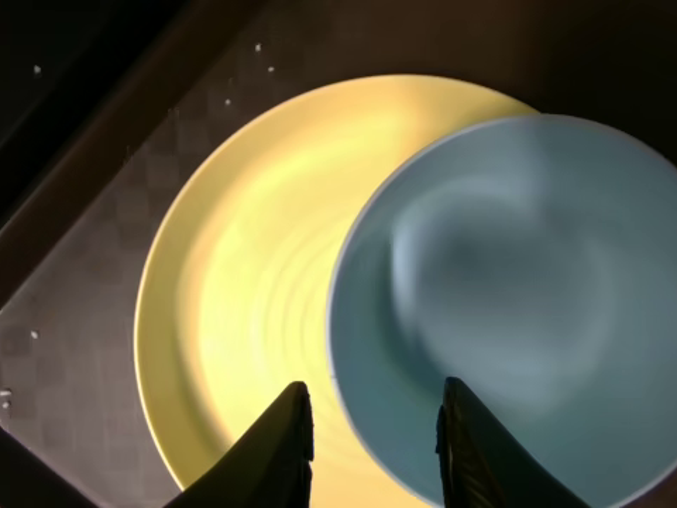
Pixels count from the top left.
Query: Tell me the distance from the viewpoint to the spot at (553, 174). I need it in centimeters. Roughly is fine.
Result: around 14 centimetres
Query: Let me know the depth of the spot at (261, 476). I need it in centimeters. Roughly is fine.
Result: around 6 centimetres
Query: Estimate the real-world distance between the spot at (107, 153) and the spot at (265, 160). I need it in centimeters. Roughly is fine.
Result: around 6 centimetres
Query: I want to know how far the spot at (17, 71) is from the camera. I need it in centimeters. Roughly is fine.
Result: around 18 centimetres
